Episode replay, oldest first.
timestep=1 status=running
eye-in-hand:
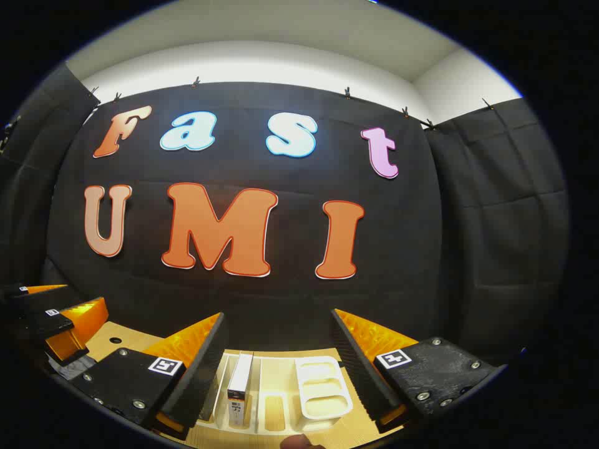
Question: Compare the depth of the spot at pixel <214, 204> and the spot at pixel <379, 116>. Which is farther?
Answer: The spot at pixel <379, 116>, by depth.

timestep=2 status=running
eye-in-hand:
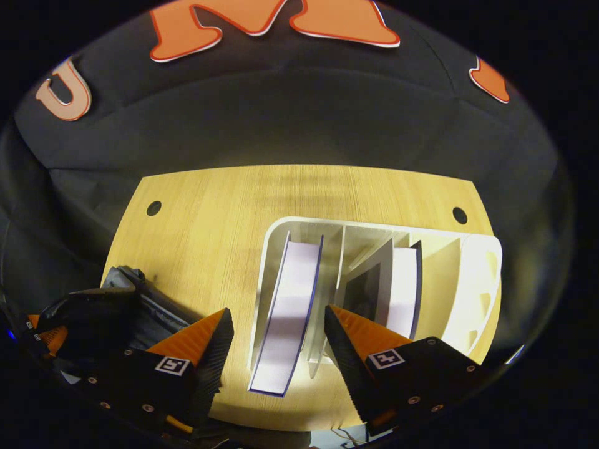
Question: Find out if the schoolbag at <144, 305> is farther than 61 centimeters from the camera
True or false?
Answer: False.

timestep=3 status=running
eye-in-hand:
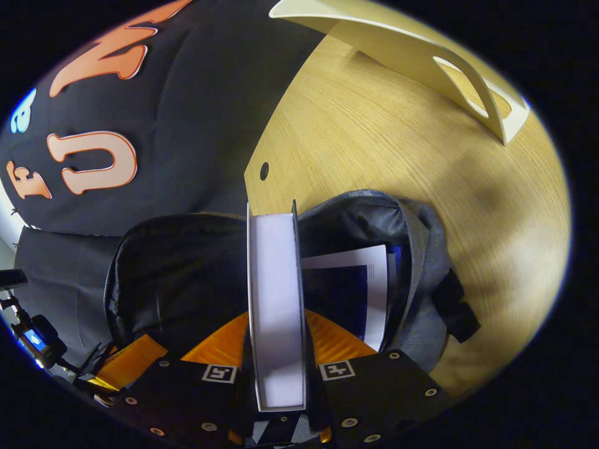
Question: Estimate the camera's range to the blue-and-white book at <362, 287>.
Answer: Estimated at 19.6 centimeters.

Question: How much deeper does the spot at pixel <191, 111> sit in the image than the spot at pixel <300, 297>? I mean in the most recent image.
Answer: Close to 26.4 centimeters.

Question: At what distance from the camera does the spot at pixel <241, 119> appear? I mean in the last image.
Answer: Maybe 47.2 centimeters.

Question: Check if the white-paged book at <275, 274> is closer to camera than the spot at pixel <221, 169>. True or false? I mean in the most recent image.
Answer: True.

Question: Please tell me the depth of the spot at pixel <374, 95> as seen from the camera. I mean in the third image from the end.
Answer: It's 93.3 centimeters away.

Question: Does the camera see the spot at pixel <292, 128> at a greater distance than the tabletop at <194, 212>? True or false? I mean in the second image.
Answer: False.

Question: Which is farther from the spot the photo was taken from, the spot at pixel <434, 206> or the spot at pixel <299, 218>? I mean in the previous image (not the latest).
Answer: The spot at pixel <434, 206> is the farther one.

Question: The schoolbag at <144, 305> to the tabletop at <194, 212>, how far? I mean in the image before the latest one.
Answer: Close to 29.2 centimeters.

